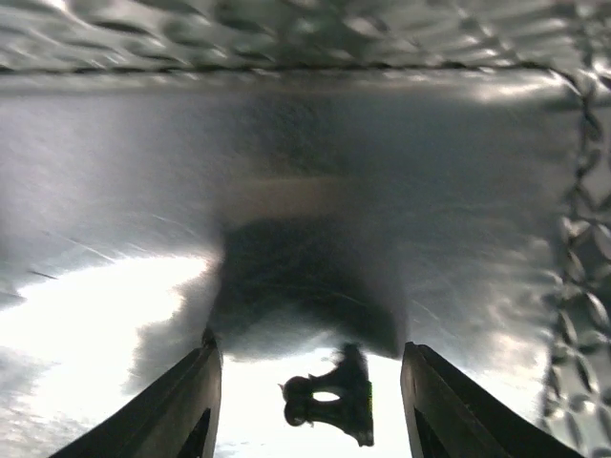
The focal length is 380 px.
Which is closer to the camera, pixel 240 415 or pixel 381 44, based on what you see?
pixel 381 44

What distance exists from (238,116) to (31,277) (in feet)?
0.20

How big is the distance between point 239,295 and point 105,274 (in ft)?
0.11

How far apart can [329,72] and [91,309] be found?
3.18 inches

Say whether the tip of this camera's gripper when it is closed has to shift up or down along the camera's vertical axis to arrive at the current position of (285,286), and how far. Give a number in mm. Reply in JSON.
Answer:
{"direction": "up", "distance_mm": 21}

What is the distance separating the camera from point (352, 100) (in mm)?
86

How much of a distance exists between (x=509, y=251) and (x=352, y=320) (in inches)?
1.78

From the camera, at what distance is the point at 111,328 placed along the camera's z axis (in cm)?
9.3

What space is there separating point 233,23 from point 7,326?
0.09 m

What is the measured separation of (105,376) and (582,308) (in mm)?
124

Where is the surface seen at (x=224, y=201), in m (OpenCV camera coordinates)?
(-0.020, -0.007, 0.088)

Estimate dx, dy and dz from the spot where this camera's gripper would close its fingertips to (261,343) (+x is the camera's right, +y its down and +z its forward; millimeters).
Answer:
(-13, -5, 3)

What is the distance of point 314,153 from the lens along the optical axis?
0.287ft

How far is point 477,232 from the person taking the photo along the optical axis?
96 mm

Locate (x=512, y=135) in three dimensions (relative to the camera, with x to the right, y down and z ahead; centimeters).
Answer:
(5.0, -2.4, 9.2)

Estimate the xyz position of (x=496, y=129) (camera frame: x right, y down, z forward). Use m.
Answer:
(0.046, -0.025, 0.091)

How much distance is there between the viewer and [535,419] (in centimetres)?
11.1

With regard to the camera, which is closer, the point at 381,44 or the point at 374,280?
the point at 381,44

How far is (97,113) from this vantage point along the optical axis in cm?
8.1

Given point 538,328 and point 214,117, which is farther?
point 538,328

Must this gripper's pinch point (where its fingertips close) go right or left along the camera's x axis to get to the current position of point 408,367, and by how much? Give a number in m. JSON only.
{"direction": "right", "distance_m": 0.023}

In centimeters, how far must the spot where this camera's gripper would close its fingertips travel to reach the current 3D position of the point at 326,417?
2.0

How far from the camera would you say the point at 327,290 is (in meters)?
0.10

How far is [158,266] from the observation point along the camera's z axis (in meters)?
0.09

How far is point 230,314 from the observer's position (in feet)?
0.31
